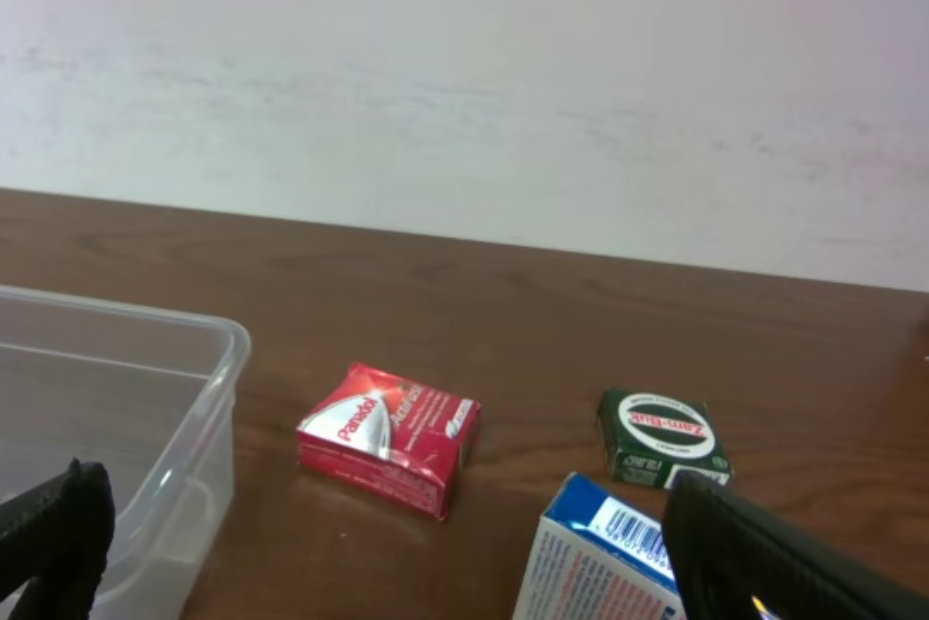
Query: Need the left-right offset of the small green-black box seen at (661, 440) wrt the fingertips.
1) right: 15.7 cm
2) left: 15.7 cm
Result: 1
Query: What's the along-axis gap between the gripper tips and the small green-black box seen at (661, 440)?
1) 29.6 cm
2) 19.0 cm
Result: 2
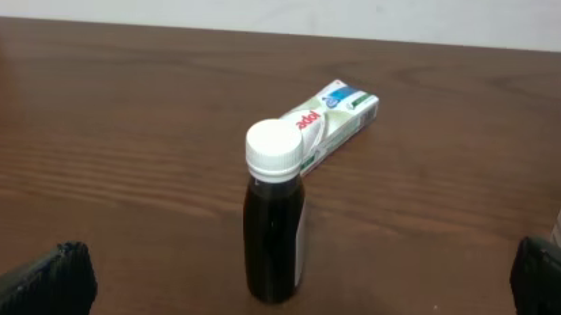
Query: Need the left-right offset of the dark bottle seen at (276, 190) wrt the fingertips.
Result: Left: 0.8 cm
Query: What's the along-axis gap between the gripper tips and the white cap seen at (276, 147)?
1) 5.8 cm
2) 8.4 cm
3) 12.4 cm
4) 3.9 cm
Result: 3
